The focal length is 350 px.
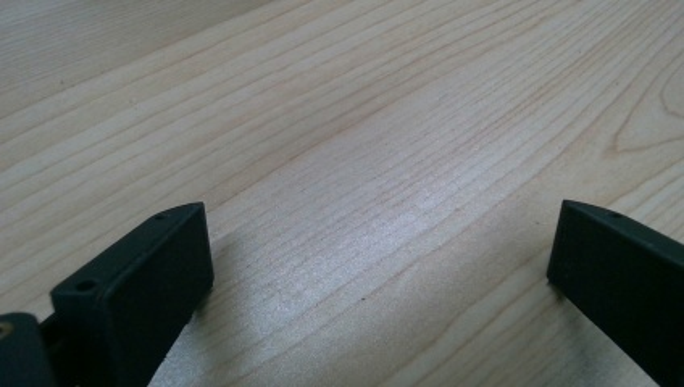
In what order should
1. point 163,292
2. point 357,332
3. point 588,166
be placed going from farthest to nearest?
point 588,166
point 357,332
point 163,292

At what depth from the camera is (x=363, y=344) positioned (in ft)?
0.336

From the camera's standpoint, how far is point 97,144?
135 mm

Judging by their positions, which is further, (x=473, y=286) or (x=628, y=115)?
(x=628, y=115)

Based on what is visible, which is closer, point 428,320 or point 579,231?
point 579,231

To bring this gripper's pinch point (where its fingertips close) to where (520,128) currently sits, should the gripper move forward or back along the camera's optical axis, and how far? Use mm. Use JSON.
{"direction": "forward", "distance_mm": 26}

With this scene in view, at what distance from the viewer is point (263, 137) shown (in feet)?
0.445

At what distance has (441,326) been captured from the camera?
0.104 metres

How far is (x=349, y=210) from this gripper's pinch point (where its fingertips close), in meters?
0.013

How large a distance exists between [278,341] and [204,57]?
0.126 meters

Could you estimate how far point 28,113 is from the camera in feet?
0.468

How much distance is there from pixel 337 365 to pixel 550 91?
137 mm

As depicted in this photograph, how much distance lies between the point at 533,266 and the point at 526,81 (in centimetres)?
8.2

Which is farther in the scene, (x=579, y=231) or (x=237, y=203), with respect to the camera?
(x=237, y=203)

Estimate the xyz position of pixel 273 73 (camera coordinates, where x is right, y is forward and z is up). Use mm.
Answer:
(-30, 152, 52)

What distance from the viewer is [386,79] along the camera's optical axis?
0.492 ft

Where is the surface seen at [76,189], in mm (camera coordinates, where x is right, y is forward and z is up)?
(-96, 125, 2)

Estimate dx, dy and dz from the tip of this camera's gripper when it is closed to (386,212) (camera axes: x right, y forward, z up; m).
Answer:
(0.005, 0.010, -0.004)

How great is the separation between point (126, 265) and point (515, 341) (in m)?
0.103

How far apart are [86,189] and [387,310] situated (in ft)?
0.375

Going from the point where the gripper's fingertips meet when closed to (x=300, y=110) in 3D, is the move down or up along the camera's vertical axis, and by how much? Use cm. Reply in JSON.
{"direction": "up", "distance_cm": 3.6}

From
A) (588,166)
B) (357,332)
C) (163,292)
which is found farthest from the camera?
(588,166)

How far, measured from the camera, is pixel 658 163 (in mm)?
130

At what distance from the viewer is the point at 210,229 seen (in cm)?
11.8

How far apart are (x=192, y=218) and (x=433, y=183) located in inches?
3.23

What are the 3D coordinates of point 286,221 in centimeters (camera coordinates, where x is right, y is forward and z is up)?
(-1.9, 12.0, -0.9)

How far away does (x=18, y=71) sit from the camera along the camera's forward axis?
0.154 metres
